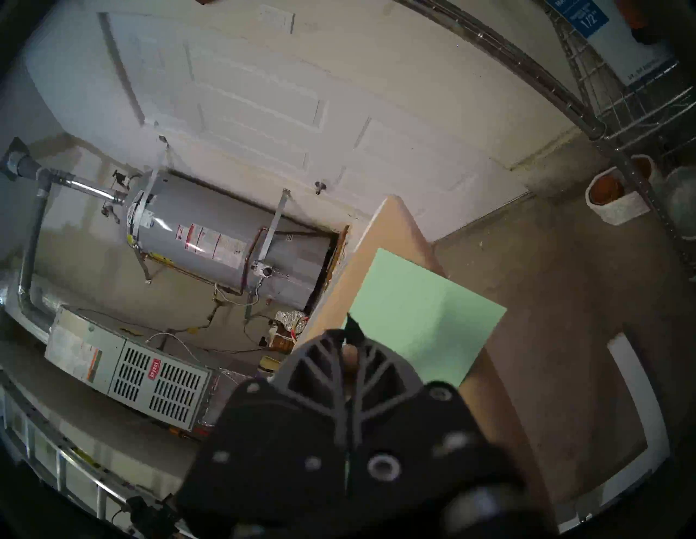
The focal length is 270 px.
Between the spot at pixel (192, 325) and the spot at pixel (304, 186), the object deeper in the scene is the spot at pixel (192, 325).
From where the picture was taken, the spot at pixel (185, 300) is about 207 cm away.
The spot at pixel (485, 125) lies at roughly 84 cm from the camera.
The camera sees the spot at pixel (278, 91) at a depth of 102 cm.
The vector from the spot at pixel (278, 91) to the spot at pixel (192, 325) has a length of 185 cm.
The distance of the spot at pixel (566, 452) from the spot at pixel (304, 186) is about 171 cm.
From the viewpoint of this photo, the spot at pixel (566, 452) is 58 cm away.
